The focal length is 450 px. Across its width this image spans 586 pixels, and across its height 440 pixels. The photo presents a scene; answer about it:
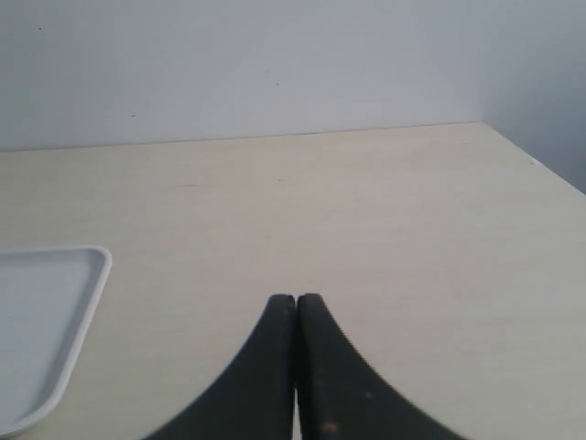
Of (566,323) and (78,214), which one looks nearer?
(566,323)

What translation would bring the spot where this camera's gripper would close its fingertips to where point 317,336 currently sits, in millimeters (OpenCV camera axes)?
(4, -6, -28)

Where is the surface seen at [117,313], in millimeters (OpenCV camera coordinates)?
(-139, 90, 362)

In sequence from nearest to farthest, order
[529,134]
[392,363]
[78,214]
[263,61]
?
[392,363] < [78,214] < [263,61] < [529,134]

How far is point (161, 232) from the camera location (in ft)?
1.489

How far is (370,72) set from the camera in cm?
62.0

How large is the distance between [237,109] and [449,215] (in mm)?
317

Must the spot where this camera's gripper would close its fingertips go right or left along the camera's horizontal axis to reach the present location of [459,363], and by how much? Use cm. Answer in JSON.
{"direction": "right", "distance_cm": 11.6}

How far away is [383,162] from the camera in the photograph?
580 mm

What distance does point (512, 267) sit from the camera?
0.406 m

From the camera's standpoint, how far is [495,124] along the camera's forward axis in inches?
27.18

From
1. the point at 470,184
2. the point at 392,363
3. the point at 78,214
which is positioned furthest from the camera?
the point at 470,184

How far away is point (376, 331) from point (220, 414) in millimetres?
295

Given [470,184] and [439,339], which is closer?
[439,339]

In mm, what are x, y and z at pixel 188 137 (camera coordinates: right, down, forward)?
(-147, -89, 640)

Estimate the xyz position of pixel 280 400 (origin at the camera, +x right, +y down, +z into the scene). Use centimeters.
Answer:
(-0.2, 3.1, 7.1)

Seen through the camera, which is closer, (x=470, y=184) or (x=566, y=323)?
(x=566, y=323)

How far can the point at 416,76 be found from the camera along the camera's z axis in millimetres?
631

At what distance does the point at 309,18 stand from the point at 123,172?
0.302 m

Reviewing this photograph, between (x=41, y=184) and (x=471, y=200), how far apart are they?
1.615 ft

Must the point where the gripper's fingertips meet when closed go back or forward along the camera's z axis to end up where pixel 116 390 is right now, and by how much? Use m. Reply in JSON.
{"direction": "forward", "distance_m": 0.184}

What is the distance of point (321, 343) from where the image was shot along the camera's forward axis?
0.090 meters

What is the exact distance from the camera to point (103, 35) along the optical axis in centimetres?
55.3

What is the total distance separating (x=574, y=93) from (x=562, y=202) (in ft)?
0.887

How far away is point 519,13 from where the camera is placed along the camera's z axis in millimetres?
600

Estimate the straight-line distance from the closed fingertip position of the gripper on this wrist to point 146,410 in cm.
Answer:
22.0

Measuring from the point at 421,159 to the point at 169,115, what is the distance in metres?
0.342
